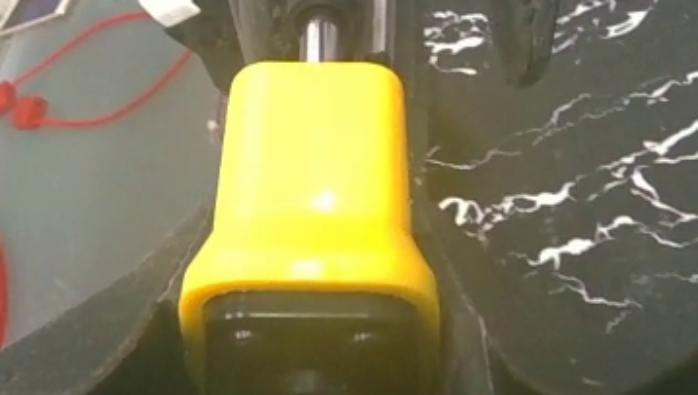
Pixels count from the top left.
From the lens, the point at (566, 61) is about 50.2 cm away.
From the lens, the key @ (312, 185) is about 9.5 cm away.
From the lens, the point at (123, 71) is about 80.6 cm away.
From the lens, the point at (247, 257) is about 9.0 cm away.
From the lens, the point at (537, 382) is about 6.9 cm away.
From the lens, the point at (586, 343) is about 8.5 cm away.
